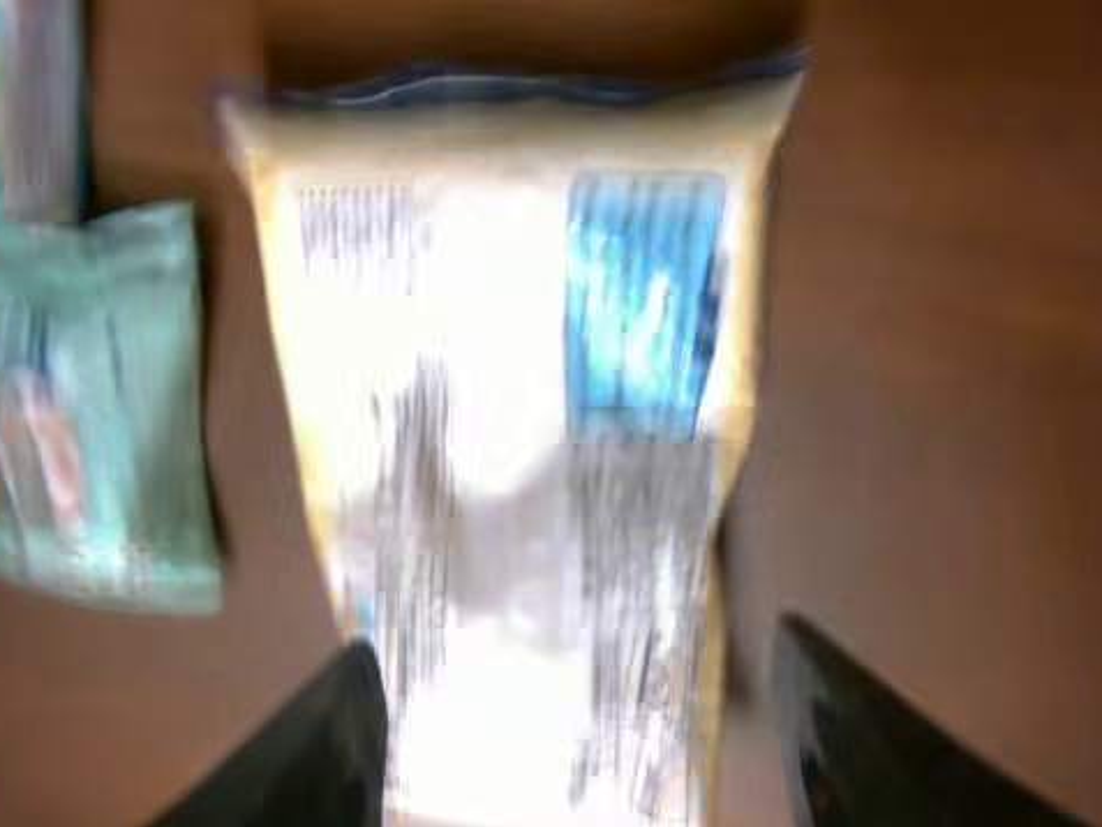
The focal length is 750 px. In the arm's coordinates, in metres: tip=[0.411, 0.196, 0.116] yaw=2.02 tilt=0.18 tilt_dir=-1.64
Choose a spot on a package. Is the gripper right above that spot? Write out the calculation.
Package: pixel (68, 303)
Going straight down, the gripper lands at: (618, 419)
Gap right in the image ≈ -0.143 m
Gap up in the image ≈ 0.027 m
Image right, in the arm's axes = (cos(yaw), sin(yaw)) = (cos(2.02), sin(2.02)) = (-0.434, 0.901)
Image up, in the arm's axes = (-sin(yaw), cos(yaw)) = (-0.901, -0.434)
Move = gap right · image right + gap up · image up = -0.143 · (-0.434, 0.901) + 0.027 · (-0.901, -0.434) = (0.038, -0.141) m
Goal = tip + move = (0.411, 0.196) + (0.038, -0.141) = (0.449, 0.055) m
Length of the move = √(0.038² + (-0.141)²) = 0.146 m
Lined up (within 0.02 m)? 0.146 ≥ 0.02, so no
